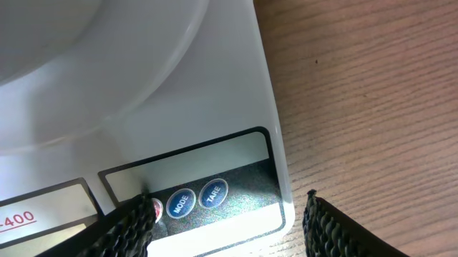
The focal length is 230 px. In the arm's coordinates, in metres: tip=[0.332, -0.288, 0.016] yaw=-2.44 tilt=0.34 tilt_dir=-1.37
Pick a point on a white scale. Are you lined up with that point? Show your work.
White scale: pixel (236, 93)
Where the gripper would land: (226, 203)
Error right in the image: about 0.003 m
Error up in the image: about 0.049 m
Image right, in the arm's axes = (cos(yaw), sin(yaw)) = (cos(-2.44), sin(-2.44)) = (-0.764, -0.645)
Image up, in the arm's axes = (-sin(yaw), cos(yaw)) = (0.645, -0.764)
Move = error right * image right + error up * image up = 0.003 * (-0.764, -0.645) + 0.049 * (0.645, -0.764) = (0.029, -0.039) m
Target = tip + move = (0.332, -0.288) + (0.029, -0.039) = (0.361, -0.327) m
Distance to move = sqrt(0.029^2 + (-0.039)^2) = 0.049 m
Lined up (within 0.02 m)? 0.049 >= 0.02, so no
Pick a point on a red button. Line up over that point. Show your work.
Red button: pixel (157, 208)
Where the gripper would land: (226, 203)
Error right in the image: about -0.028 m
Error up in the image: about 0.000 m
Image right, in the arm's axes = (cos(yaw), sin(yaw)) = (cos(-2.44), sin(-2.44)) = (-0.764, -0.645)
Image up, in the arm's axes = (-sin(yaw), cos(yaw)) = (0.645, -0.764)
Move = error right * image right + error up * image up = -0.028 * (-0.764, -0.645) + 0.000 * (0.645, -0.764) = (0.021, 0.018) m
Target = tip + move = (0.332, -0.288) + (0.021, 0.018) = (0.353, -0.270) m
Distance to move = sqrt(0.021^2 + 0.018^2) = 0.028 m
Already lined up (within 0.02 m)? 0.028 >= 0.02, so no
